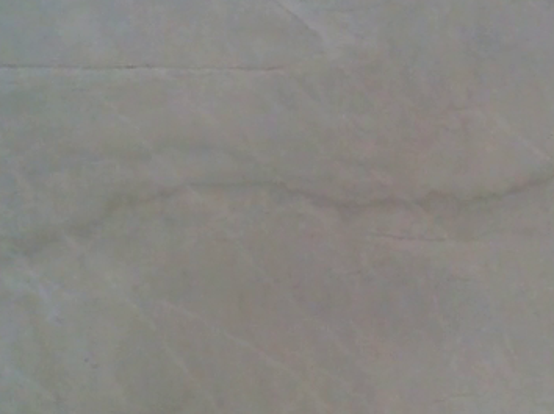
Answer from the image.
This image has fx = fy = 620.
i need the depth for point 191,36 Estimated at 22.7 centimeters.
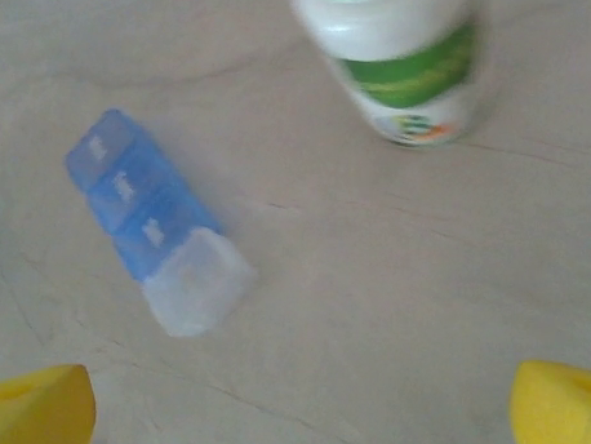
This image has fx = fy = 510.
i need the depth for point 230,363 Estimated at 21.3 centimeters.
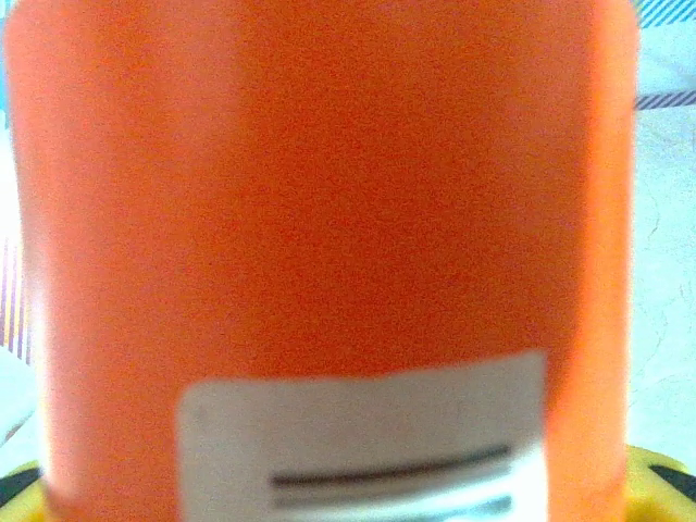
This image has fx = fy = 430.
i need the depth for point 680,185 Estimated at 41.7 centimeters.
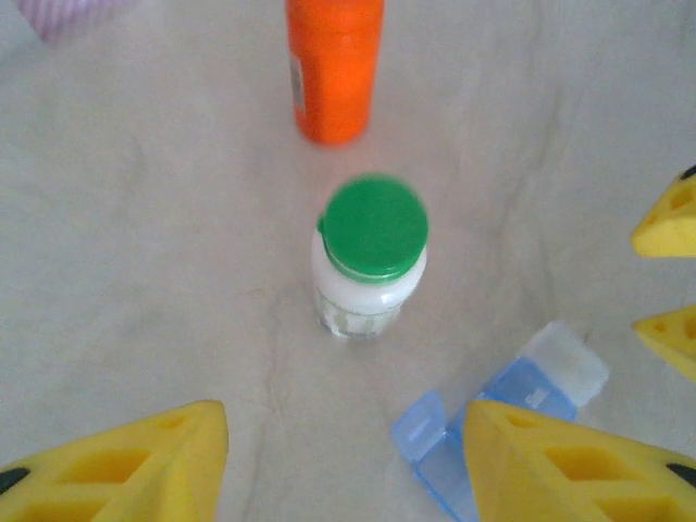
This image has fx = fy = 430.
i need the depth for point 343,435 Estimated at 23.0 centimeters.
